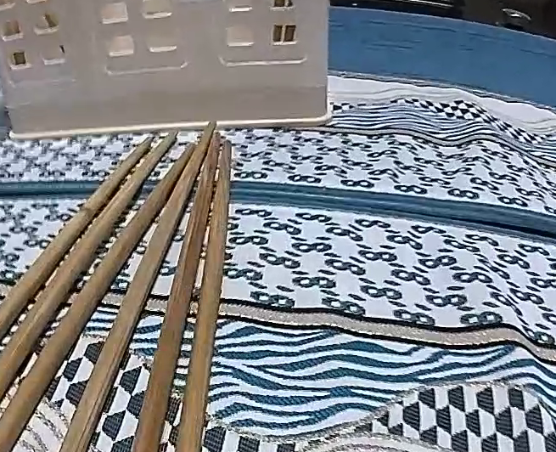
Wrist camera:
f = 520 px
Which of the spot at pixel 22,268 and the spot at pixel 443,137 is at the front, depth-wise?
That would be the spot at pixel 22,268.

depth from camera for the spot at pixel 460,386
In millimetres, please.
153mm or so.

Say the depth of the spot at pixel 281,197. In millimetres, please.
Roughly 230mm.

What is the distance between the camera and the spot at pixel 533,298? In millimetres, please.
187mm from the camera.

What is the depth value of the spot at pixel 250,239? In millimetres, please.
The camera is 208mm from the spot at pixel 250,239.

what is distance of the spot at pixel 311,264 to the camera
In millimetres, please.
196mm.

